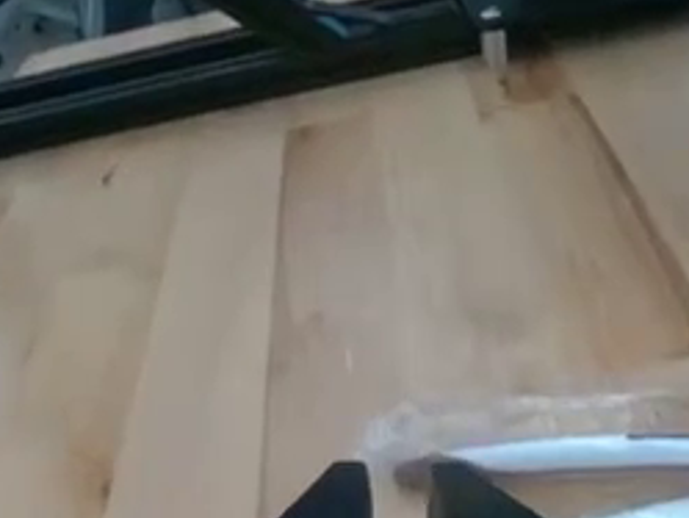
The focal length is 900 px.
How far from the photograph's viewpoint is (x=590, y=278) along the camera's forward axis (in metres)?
0.297

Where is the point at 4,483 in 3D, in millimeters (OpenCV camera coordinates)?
(-105, 69, 269)

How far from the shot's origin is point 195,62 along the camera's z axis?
521 millimetres

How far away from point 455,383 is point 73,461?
120 mm

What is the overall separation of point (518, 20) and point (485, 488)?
39.0cm

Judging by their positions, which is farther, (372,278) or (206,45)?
(206,45)

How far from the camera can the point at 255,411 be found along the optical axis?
0.275 m

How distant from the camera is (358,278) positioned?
32.5cm

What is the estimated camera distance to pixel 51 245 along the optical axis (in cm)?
39.9

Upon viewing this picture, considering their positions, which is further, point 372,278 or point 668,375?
point 372,278

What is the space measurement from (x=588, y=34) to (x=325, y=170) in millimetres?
164

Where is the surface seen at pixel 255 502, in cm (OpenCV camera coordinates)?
(-2.4, 6.7, 24.1)

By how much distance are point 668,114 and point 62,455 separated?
275 millimetres

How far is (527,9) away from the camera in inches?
17.79

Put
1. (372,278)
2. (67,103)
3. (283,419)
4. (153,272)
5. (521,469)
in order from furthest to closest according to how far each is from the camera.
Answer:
(67,103), (153,272), (372,278), (283,419), (521,469)

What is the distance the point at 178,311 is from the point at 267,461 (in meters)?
0.095

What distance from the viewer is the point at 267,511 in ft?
0.783

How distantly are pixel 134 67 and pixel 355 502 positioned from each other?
18.51 inches

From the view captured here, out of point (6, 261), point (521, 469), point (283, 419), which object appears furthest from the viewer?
point (6, 261)

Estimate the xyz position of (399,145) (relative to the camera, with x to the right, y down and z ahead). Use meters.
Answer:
(0.024, -0.050, 0.409)

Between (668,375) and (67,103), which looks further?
(67,103)

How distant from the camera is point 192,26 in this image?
59.5 centimetres

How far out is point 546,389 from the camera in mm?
257
